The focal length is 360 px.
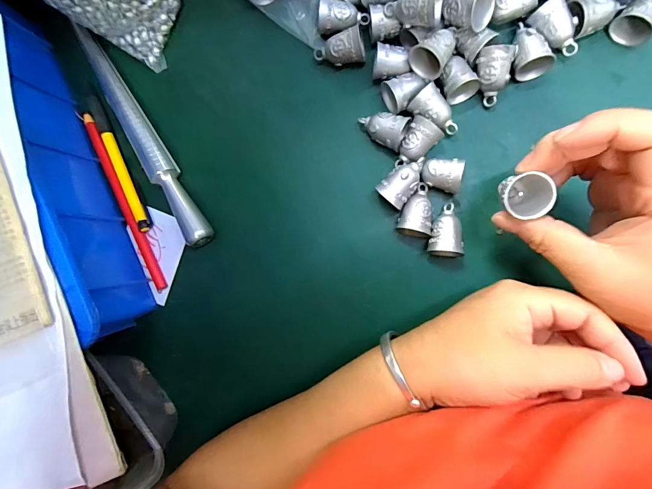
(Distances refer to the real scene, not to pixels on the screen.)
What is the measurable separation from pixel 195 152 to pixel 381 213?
16.1 cm

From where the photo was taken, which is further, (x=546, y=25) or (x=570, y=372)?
(x=546, y=25)

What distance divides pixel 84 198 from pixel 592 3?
14.54 inches

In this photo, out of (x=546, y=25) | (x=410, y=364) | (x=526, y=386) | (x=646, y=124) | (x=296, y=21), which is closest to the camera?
(x=646, y=124)

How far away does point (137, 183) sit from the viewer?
1.007 ft

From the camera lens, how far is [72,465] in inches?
8.03

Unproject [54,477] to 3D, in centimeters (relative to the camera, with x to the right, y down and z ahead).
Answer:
(-15.4, 13.3, 20.7)

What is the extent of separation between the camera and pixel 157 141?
294 mm

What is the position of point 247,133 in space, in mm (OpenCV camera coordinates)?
(-64, -91, 298)

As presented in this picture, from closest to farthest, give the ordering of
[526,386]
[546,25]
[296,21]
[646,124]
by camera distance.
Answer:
[646,124] → [526,386] → [546,25] → [296,21]

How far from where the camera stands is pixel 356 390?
212 millimetres

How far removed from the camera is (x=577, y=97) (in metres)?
0.26

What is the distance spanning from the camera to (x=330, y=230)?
0.29 meters

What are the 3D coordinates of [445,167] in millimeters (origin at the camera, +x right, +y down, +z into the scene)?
(82, -53, 249)

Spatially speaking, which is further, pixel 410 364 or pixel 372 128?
pixel 372 128

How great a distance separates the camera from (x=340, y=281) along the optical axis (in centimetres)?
29.5

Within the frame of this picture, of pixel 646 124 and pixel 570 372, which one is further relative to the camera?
pixel 570 372

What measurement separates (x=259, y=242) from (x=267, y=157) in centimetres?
7.0

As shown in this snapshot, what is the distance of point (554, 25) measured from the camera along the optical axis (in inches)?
9.57

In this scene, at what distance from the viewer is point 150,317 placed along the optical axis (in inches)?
11.98

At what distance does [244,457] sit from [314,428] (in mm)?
52

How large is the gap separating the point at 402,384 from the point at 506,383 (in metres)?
0.05

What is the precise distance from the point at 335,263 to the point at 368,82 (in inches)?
5.66
